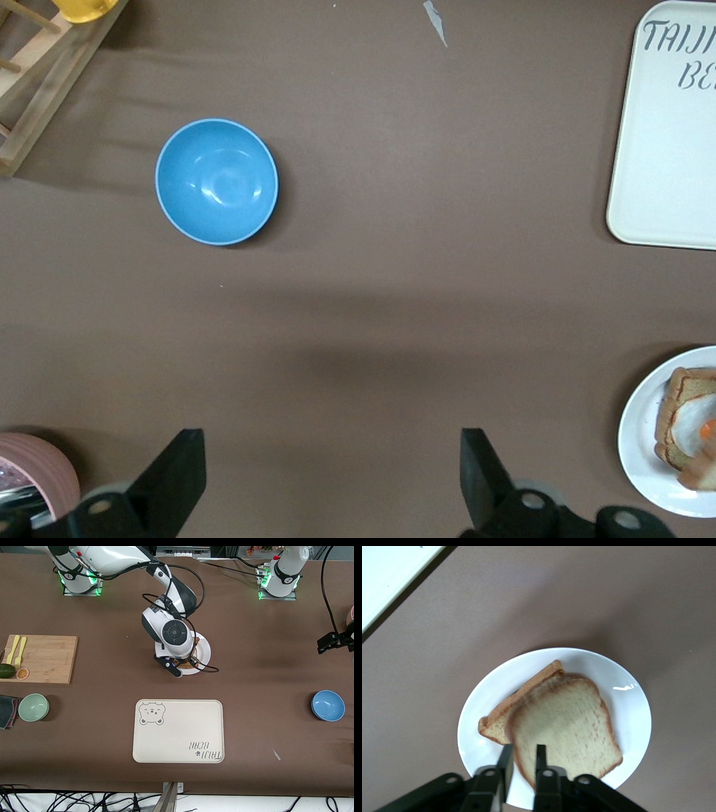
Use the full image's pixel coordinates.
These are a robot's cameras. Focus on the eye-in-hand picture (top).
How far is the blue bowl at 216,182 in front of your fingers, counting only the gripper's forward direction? Roughly 354 mm ahead of the tips.
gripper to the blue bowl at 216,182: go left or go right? Should be left.
